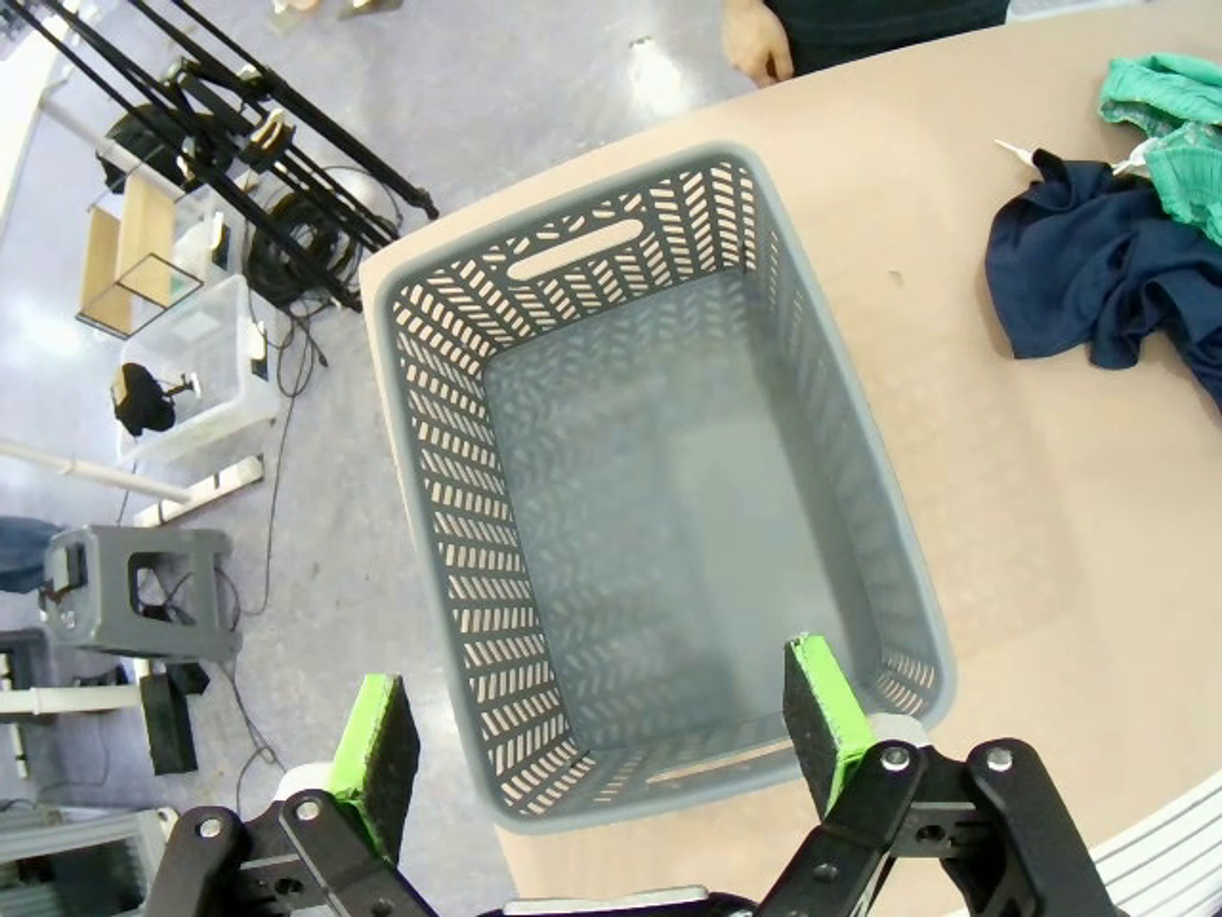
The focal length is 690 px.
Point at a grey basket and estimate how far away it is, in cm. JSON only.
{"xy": [443, 480], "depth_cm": 37.3}
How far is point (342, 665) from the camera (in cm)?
144.3
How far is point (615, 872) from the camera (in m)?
0.398
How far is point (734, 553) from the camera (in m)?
0.413
